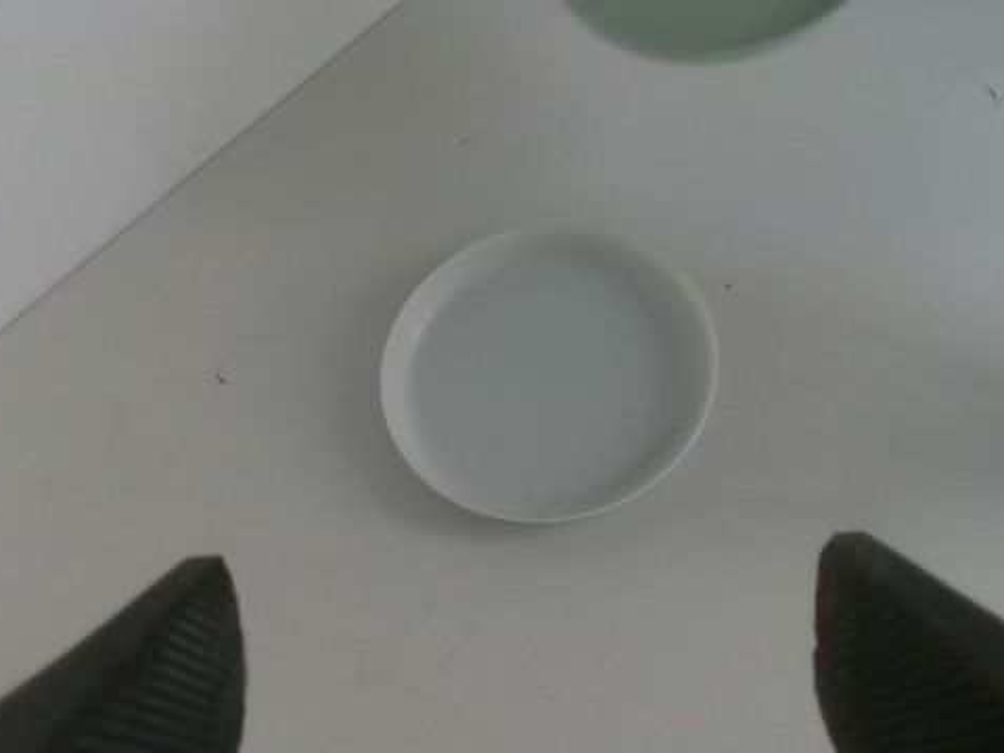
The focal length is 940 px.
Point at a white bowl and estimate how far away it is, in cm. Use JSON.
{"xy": [553, 352], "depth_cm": 55.6}
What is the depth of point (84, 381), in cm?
60.0
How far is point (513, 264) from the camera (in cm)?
59.3
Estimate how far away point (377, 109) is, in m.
0.688
